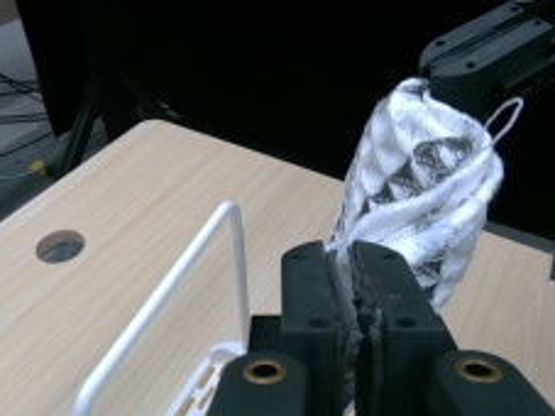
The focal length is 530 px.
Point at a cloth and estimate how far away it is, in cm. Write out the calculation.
Pixel: (426, 187)
Edges: (353, 162), (485, 215)
Size in pixels = sqrt((485 - 353)^2 + (215 - 162)^2) = 142 px
Actual size: about 4.2 cm
Depth = focal length * actual size / size in pixels = 530 * 4.2 / 142 = 15.7 cm
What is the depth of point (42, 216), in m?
0.585
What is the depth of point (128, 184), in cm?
62.8
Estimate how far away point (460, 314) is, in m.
0.507
